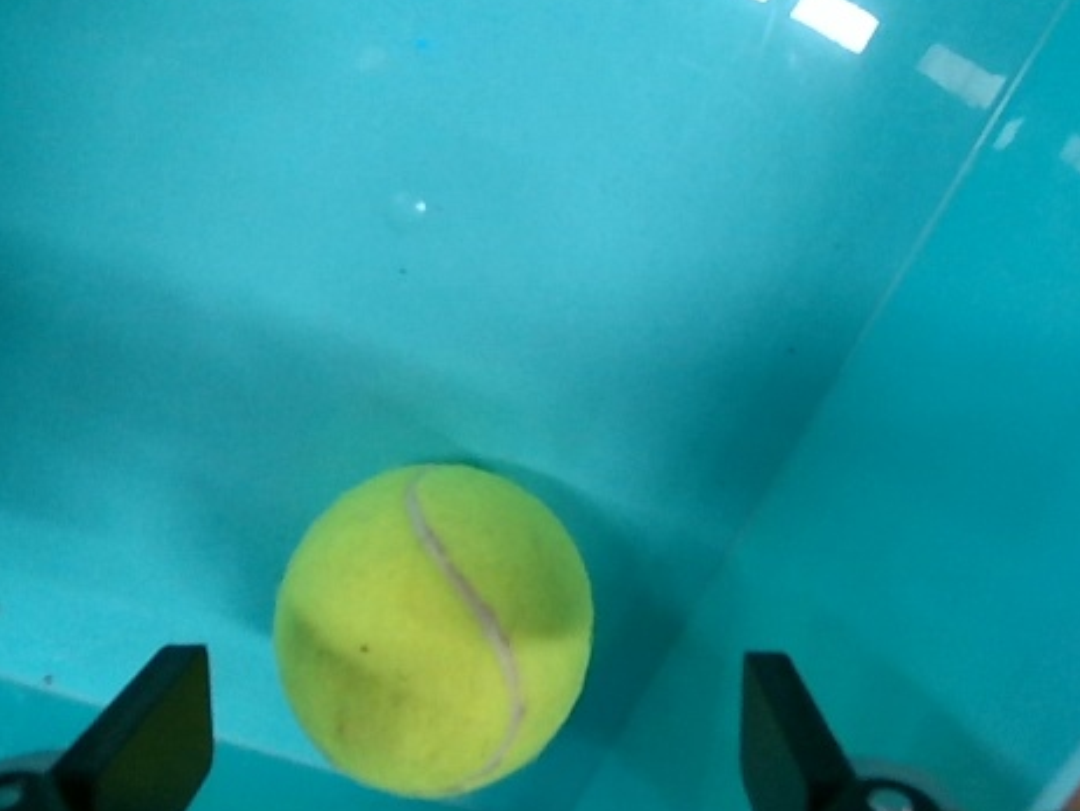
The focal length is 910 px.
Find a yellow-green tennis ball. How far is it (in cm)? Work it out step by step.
Pixel: (435, 613)
Edges: (433, 466), (433, 795)
Span in the image = 795 - 466 = 329 px
True span ≈ 6.3 cm
Depth = focal length × true span / span in the image = 910 × 6.3 / 329 = 17.4 cm
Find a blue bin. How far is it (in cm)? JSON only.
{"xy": [767, 169], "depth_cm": 19.1}
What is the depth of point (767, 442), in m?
0.21
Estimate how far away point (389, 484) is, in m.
0.18
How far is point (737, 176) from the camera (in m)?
0.19
